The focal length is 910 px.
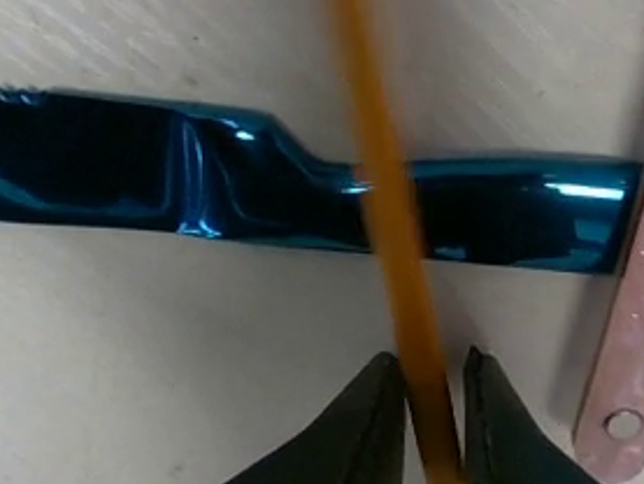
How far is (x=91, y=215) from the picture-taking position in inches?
5.46

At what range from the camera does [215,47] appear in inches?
5.00

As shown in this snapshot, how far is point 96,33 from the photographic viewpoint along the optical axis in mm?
128

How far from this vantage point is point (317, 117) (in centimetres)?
13.0

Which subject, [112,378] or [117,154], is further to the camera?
[112,378]

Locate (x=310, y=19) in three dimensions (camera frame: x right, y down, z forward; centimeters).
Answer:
(-0.1, -2.9, 12.3)

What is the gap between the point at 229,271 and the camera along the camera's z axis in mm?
143

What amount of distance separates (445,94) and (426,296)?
3.0cm

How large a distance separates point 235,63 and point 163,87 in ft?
0.035

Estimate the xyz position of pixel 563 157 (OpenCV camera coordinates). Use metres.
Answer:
(0.035, -0.012, 0.128)

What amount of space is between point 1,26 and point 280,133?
1.52 inches

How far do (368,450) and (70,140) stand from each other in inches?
2.45

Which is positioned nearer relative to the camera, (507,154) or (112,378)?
(507,154)

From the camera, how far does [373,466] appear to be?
0.351 feet

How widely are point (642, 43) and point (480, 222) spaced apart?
0.110 feet

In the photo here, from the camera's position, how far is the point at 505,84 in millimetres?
124

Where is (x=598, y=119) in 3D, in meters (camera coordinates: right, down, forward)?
(0.039, -0.017, 0.125)

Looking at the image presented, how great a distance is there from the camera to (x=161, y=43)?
0.418 feet

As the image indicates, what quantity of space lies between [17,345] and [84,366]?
11 millimetres

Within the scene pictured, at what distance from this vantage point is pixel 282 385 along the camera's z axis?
0.152 m
